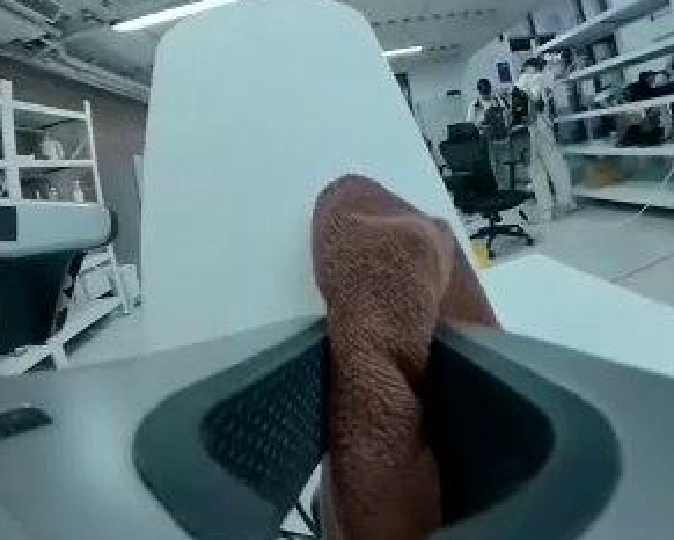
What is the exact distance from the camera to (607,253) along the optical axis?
6.912 feet

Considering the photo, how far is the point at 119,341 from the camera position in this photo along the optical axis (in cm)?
283.4

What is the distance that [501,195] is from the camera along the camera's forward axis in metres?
2.714

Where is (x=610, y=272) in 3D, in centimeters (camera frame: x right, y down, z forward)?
(170.9, 12.8, 190.2)

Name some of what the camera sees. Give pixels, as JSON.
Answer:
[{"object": "shade", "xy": [248, 168]}, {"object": "cloth", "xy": [381, 376]}]

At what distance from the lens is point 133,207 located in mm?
3804

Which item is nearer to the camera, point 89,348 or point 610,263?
point 610,263

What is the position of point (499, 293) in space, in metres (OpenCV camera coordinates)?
(0.289, 0.054, 0.612)

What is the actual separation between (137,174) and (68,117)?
123.0 centimetres

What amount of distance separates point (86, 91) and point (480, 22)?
17.708 ft

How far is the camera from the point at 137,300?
138.71 inches

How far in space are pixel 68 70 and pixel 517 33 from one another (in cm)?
600.4

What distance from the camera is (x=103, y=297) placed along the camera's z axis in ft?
11.371

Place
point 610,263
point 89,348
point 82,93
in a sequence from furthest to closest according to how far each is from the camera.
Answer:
point 82,93 → point 89,348 → point 610,263

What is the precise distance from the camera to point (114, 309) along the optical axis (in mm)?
3561

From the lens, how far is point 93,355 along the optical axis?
2622mm

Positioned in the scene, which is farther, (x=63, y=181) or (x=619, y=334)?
(x=63, y=181)

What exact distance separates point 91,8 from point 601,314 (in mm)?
4123
